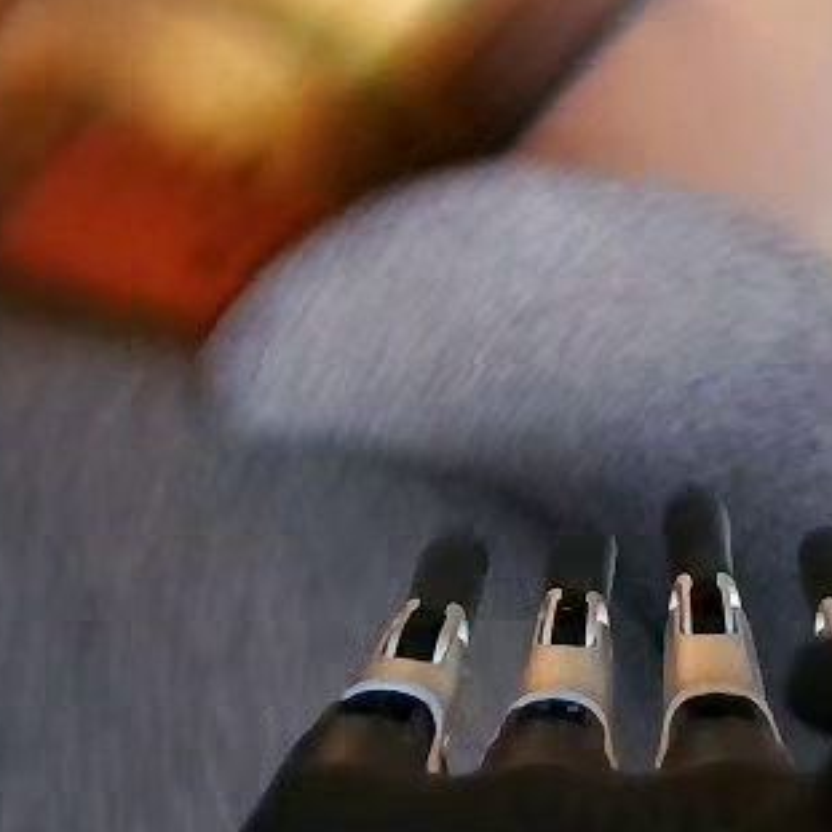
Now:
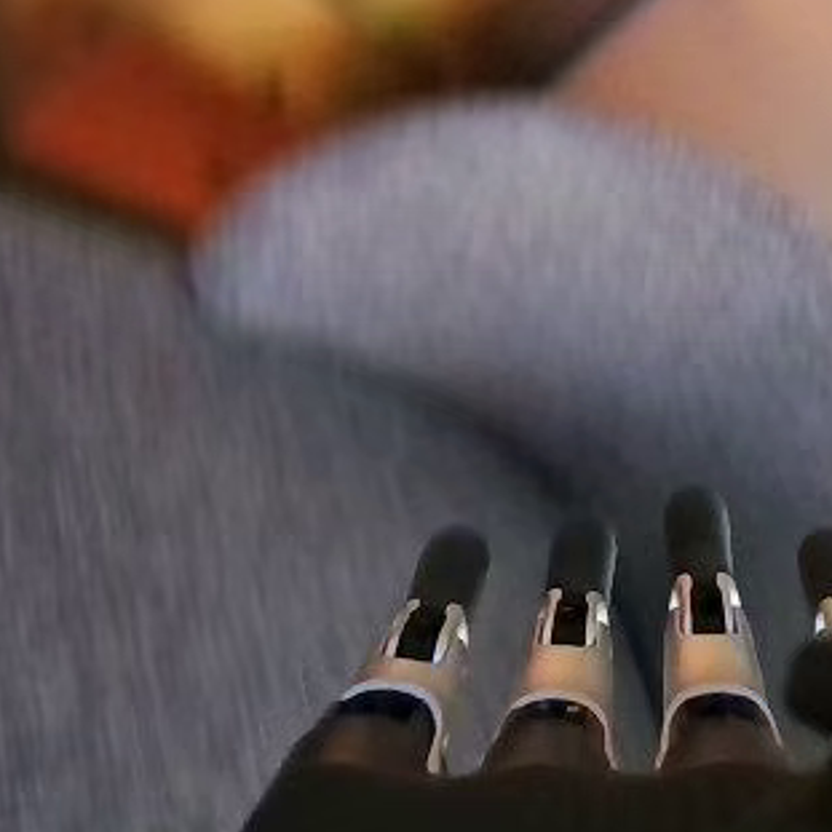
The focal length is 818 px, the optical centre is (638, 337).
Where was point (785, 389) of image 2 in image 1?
[801, 417]
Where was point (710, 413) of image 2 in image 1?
[728, 449]
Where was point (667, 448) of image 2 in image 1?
[689, 488]
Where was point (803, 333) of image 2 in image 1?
[813, 359]
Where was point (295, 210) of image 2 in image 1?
[300, 300]
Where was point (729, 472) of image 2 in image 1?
[753, 506]
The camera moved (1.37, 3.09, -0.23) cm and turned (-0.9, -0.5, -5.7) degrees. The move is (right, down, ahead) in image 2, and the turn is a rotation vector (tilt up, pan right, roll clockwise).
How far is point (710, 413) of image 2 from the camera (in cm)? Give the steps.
In image 1: (728, 449)
Lens distortion: small
Corrected for the turn = (728, 449) rotated by (0.9, 0.5, 5.7) degrees = (724, 445)
Parallax in y = 445 - 413 = 32 px
Pixels from centre = 445 - 337 = 108 px
Depth = (focal length * move down - pixels from centre * move ahead) / parallax = (818 * 3.09 - 108 * (-0.23)) / 32 = (2527.62 - (-24.84)) / 32 = 2552.46 / 32 = 79.8 cm
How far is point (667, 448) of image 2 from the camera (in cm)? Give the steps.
In image 1: (689, 488)
Lens distortion: small
Corrected for the turn = (689, 488) rotated by (0.9, 0.5, 5.7) degrees = (681, 480)
Parallax in y = 480 - 448 = 32 px
Pixels from centre = 480 - 337 = 143 px
Depth = (focal length * move down - pixels from centre * move ahead) / parallax = (818 * 3.09 - 143 * (-0.23)) / 32 = (2527.62 - (-32.89)) / 32 = 2560.51 / 32 = 80.0 cm
